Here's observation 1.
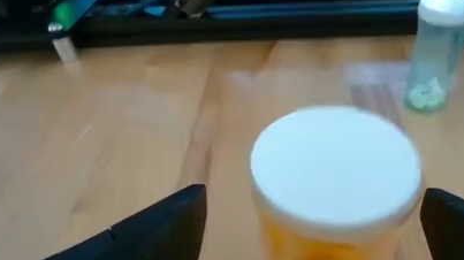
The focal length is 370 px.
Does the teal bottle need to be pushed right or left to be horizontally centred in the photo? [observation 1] Left.
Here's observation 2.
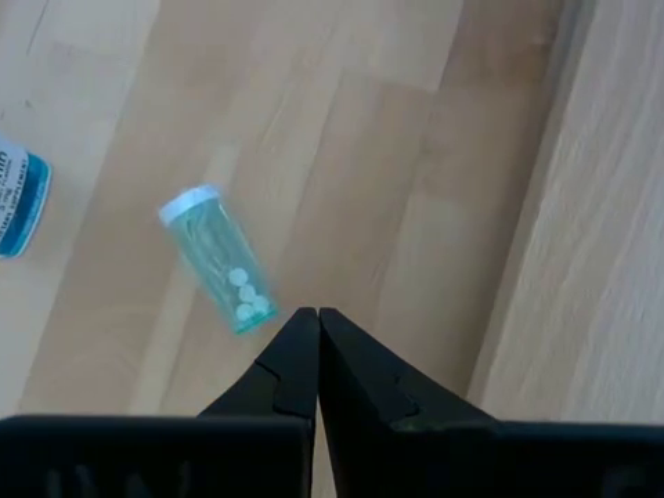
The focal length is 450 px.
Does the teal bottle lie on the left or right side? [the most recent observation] Left.
